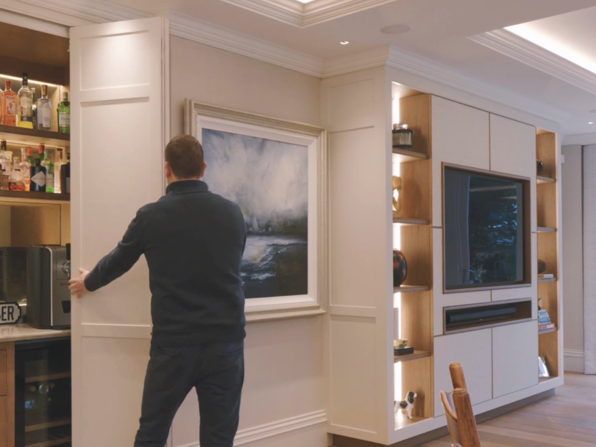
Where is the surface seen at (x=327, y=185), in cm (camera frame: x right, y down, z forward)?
(18, -25, 455)

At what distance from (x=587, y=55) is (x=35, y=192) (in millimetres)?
4236

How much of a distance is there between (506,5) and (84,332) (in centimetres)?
272

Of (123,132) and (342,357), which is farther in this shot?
(342,357)

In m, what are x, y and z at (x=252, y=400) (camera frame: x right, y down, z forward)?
(-0.27, 1.04, 3.95)

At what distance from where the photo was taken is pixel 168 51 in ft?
10.9

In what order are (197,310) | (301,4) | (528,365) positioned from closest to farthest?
(197,310), (301,4), (528,365)

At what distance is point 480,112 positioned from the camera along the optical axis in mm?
5360

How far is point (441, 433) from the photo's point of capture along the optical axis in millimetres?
4858

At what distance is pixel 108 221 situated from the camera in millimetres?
3231

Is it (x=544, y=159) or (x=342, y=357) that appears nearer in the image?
(x=342, y=357)

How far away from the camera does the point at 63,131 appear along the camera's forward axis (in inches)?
138

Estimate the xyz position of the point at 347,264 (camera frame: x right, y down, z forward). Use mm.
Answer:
(305, 266, 4477)

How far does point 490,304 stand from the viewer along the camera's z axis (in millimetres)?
5340

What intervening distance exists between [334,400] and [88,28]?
2.72 m

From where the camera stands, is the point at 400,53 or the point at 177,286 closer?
the point at 177,286

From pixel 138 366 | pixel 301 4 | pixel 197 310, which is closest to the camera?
pixel 197 310

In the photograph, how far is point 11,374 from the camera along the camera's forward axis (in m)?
3.07

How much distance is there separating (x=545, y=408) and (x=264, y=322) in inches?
118

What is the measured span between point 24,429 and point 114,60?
1.83 meters

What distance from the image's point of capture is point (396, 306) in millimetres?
4830

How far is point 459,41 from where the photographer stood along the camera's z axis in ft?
14.2

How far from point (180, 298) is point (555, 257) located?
4937 millimetres
